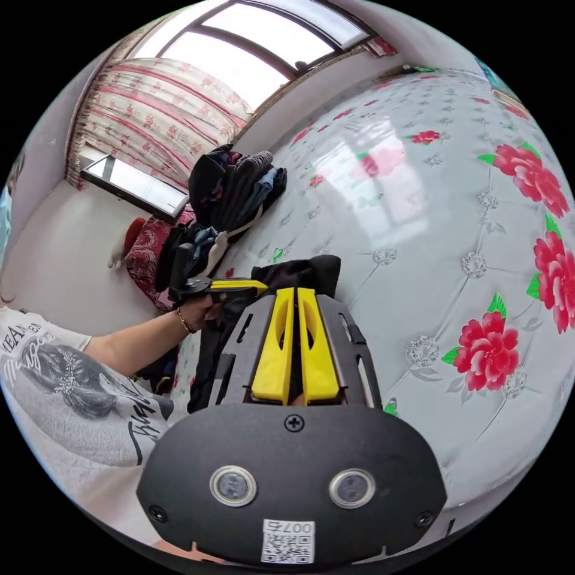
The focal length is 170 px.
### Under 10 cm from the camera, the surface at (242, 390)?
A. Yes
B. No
A

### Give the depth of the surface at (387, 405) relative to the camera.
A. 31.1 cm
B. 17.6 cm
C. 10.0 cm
B

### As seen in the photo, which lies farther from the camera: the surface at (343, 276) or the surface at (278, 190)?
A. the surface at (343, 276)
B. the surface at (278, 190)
B

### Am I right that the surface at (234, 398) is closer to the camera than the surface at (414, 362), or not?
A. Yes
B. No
A

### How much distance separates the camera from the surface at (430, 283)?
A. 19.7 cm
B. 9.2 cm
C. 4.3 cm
A

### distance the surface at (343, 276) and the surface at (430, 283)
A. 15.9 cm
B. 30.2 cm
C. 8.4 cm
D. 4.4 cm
A

